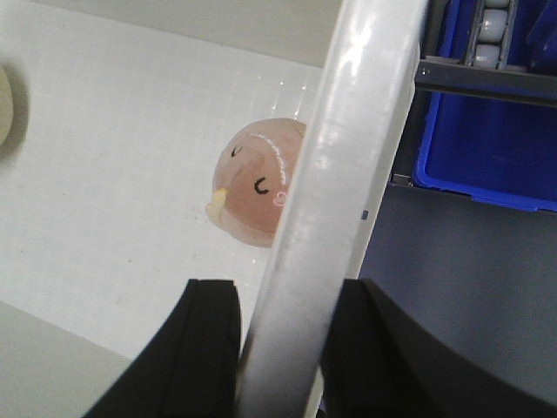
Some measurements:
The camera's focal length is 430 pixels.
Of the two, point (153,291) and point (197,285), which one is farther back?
Point (153,291)
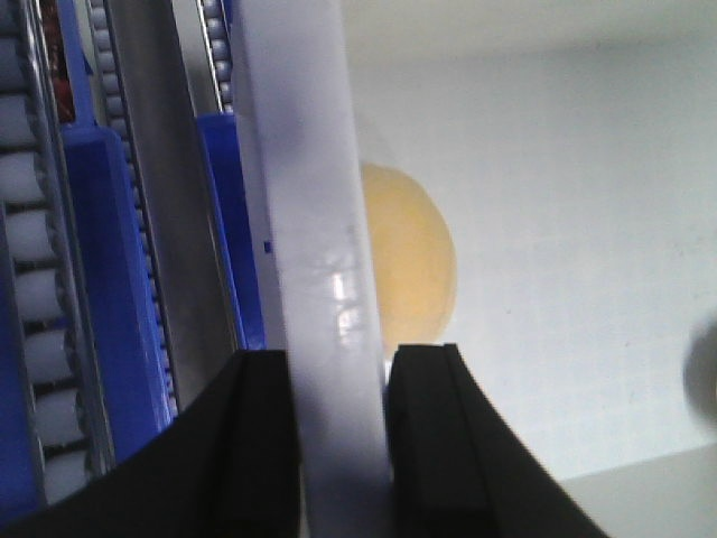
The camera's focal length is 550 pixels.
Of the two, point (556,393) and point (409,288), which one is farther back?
Point (556,393)
